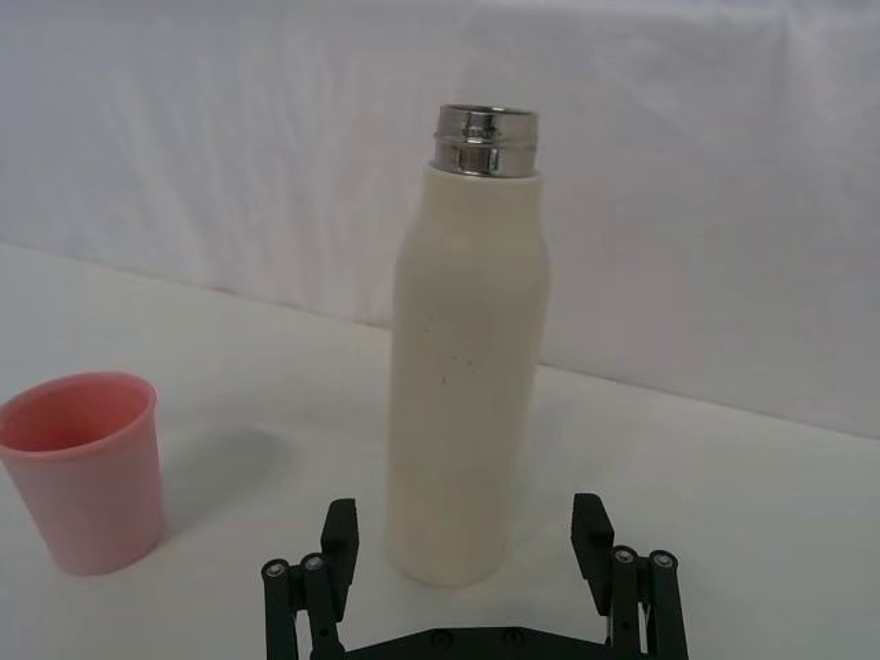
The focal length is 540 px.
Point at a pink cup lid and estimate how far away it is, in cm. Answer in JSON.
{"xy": [87, 469], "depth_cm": 23.6}
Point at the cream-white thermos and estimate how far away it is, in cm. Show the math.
Position in the image: (464, 387)
Opposite edges: (391, 341), (538, 350)
Span in pixels = √((538 - 391)² + (350 - 341)²) = 147 px
Physical span ≈ 6.4 cm
Depth = focal length · physical span / span in pixels = 540 · 6.4 / 147 = 23.5 cm
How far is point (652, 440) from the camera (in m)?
0.406
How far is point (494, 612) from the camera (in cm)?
26.6
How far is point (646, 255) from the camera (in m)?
0.422
